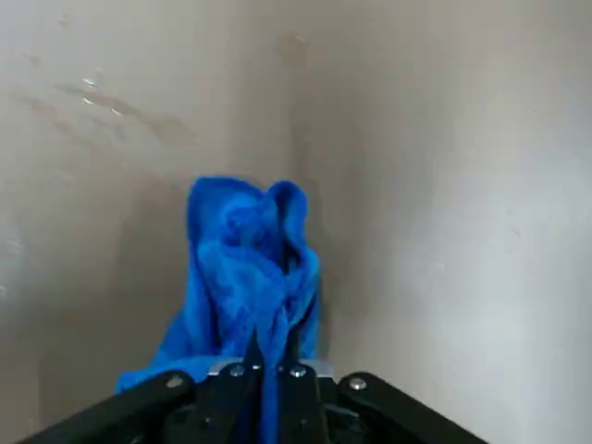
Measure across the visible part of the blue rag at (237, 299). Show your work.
Actual span ~ 6.3 cm
Opposite edges: (187, 280), (318, 330)
Span in pixels = sqrt((318 - 187)**2 + (330 - 280)**2) = 140 px
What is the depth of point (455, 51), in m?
0.236
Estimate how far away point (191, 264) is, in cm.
15.5
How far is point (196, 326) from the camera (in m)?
0.147
